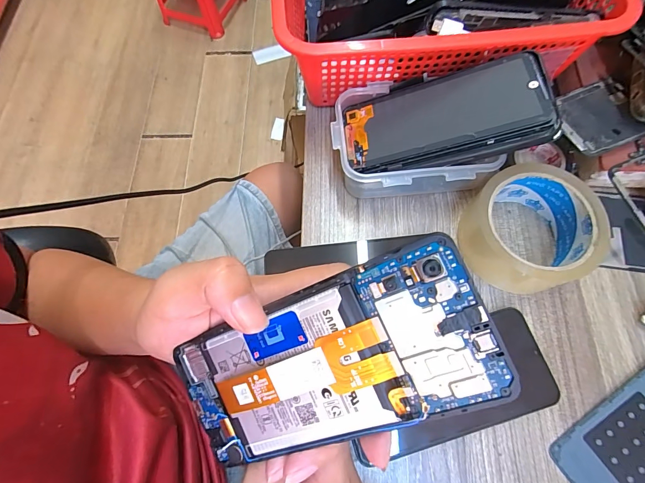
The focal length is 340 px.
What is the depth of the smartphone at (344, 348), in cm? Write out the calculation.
Edge pixels: (204, 425), (487, 309)
True size parallel to the image plane ≈ 14.7 cm
Size in the image = √((487 − 204)² + (425 − 309)²) = 306 px
Depth = focal length × true size / size in the image = 340 × 14.7 / 306 = 16.3 cm
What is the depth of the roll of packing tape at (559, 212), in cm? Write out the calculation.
Edge pixels: (456, 229), (610, 228)
True size parallel to the image plane ≈ 12.9 cm
Size in the image = √((610 − 456)² + (229 − 228)²) = 154 px
Depth = focal length × true size / size in the image = 340 × 12.9 / 154 = 28.5 cm
